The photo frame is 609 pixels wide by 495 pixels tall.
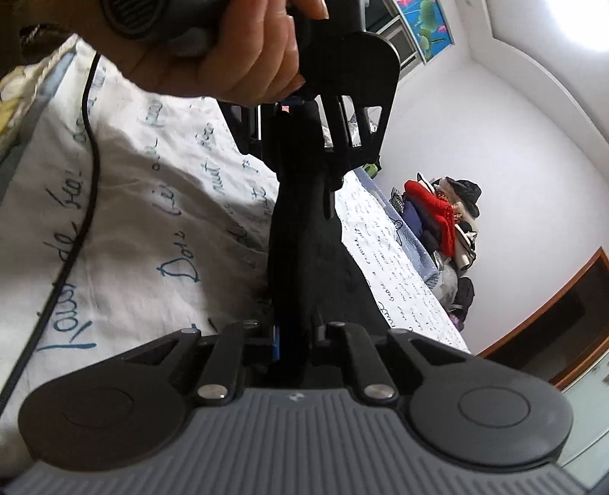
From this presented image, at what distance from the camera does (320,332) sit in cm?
10.0

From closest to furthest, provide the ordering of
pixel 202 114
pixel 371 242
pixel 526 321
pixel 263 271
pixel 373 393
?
pixel 373 393 < pixel 263 271 < pixel 202 114 < pixel 371 242 < pixel 526 321

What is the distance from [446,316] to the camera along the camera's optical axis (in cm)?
67.2

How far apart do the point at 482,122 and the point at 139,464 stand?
11.157 feet

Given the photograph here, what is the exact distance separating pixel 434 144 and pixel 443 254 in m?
1.305

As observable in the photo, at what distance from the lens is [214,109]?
317 millimetres

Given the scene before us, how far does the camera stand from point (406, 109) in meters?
2.897

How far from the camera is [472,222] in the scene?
7.227ft

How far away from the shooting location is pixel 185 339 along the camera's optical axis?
0.267ft

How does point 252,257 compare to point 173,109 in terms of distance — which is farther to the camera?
point 173,109

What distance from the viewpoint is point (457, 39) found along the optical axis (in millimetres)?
2287

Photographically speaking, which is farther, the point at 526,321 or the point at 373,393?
the point at 526,321

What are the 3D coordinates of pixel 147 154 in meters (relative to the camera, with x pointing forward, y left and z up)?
(0.163, 0.100, 0.060)

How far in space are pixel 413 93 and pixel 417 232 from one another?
1.848 meters

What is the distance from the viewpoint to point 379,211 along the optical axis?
87.4cm

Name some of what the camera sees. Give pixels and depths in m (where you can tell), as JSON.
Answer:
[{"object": "white wall", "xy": [513, 133], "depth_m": 2.188}, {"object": "black cable", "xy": [95, 171]}]

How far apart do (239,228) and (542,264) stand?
9.583 feet

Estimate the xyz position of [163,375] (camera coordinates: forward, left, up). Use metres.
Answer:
(0.059, 0.033, -0.032)
